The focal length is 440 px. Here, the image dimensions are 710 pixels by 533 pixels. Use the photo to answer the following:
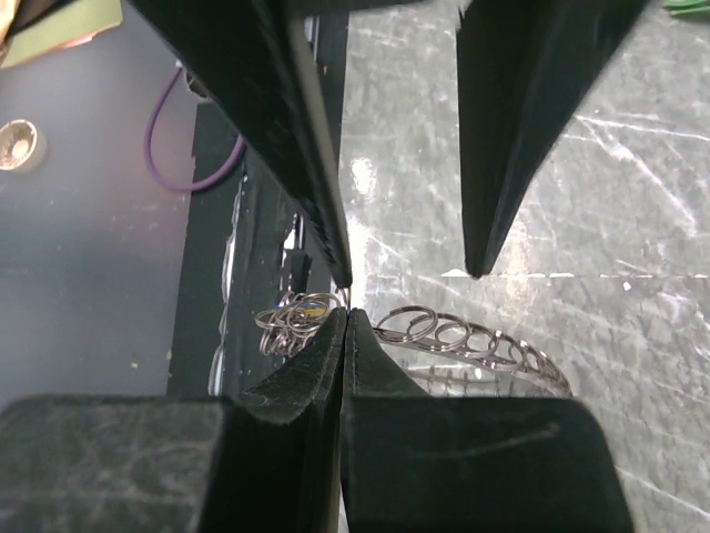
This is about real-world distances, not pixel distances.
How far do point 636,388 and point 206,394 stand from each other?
0.366m

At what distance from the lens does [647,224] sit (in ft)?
1.207

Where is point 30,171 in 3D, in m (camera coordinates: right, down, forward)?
(-0.395, -0.110, 0.512)

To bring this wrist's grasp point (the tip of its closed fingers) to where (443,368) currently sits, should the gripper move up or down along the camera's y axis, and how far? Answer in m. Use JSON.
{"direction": "down", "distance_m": 0.070}

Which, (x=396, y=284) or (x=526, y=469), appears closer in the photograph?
(x=526, y=469)

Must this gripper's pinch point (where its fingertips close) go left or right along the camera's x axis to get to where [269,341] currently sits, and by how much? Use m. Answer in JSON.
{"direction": "left", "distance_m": 0.082}

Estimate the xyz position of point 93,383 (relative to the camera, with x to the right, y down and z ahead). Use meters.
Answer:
(-0.267, 0.118, 0.428)

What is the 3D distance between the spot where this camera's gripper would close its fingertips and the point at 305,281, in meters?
0.273

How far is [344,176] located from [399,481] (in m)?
0.418

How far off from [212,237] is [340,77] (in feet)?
0.710

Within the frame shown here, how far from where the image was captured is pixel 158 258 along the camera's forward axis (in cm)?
44.8

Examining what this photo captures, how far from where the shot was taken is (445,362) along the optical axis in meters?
0.373

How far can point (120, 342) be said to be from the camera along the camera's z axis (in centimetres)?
43.4

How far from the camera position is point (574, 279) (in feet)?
1.210

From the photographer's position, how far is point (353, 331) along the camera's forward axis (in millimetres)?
121

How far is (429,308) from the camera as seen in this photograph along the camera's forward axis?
0.385 metres

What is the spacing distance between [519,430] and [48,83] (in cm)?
69.5

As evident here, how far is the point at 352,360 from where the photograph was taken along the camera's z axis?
3.89 inches

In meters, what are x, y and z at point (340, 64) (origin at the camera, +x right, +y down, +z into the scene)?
(-0.025, -0.215, 0.470)

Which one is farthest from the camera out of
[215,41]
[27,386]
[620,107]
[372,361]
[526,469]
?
[27,386]

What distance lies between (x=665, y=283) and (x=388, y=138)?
276 mm

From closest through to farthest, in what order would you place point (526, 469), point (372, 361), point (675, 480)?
point (526, 469)
point (372, 361)
point (675, 480)

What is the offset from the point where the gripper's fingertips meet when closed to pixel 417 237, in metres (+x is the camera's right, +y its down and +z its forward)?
(0.056, -0.044, 0.255)

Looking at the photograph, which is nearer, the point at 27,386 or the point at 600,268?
the point at 600,268

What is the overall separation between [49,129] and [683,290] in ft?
2.261

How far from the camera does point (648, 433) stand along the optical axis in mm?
331

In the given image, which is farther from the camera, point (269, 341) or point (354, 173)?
point (354, 173)
